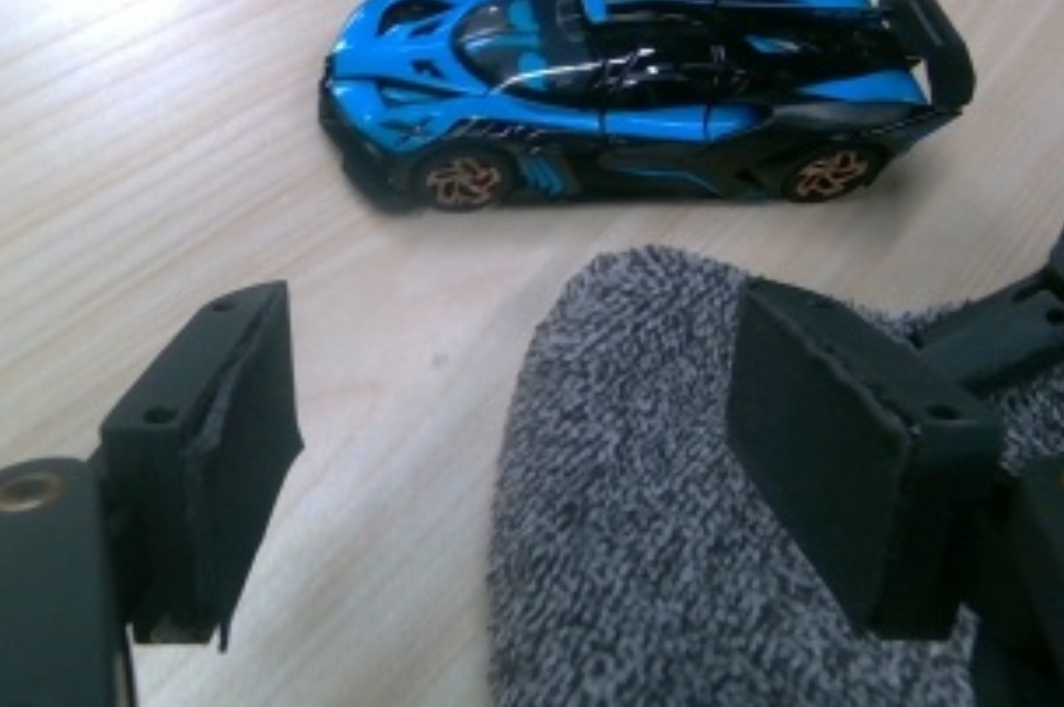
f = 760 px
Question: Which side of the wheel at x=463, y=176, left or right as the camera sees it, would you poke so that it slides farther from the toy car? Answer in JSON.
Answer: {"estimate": "right"}

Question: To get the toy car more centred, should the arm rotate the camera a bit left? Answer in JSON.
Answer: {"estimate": "no"}

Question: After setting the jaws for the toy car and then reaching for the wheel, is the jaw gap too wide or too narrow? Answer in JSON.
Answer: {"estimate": "too wide"}

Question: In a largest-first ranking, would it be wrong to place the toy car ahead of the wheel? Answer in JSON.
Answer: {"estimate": "no"}

